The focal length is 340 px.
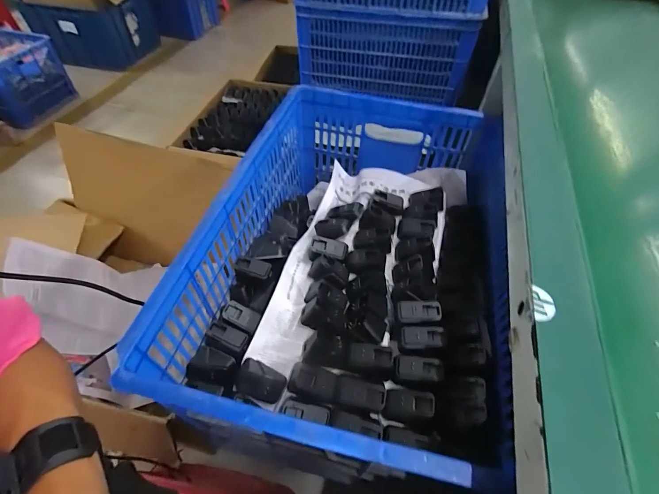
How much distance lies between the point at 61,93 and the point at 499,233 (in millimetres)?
2427

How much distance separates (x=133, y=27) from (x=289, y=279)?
2586mm

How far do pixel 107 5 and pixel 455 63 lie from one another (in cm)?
198.5

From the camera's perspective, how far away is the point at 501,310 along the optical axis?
0.496m

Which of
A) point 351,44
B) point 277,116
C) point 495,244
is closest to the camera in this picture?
point 495,244

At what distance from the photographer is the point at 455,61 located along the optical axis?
41.69 inches

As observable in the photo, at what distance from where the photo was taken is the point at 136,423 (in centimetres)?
64.1

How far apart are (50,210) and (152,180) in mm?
313

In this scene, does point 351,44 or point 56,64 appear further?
point 56,64

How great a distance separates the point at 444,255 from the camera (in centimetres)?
63.2

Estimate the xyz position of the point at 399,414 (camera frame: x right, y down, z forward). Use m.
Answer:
(0.091, 0.218, 0.445)

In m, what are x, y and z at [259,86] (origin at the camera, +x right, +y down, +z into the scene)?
(-0.321, -0.733, 1.561)

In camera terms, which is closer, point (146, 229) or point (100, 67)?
point (146, 229)

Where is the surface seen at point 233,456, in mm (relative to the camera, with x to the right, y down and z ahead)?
(-237, 519, 847)

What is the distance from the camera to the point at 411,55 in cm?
106.5

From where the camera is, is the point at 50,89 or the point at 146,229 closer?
the point at 146,229

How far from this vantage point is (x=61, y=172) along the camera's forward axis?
1.581 metres

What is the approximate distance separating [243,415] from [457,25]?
1.121 m

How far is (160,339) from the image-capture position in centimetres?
43.6

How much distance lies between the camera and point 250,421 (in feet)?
1.109

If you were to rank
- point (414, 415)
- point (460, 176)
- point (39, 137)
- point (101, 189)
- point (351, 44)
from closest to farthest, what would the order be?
point (414, 415), point (460, 176), point (101, 189), point (351, 44), point (39, 137)

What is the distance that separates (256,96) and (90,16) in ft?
4.322

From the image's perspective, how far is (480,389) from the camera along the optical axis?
0.447m
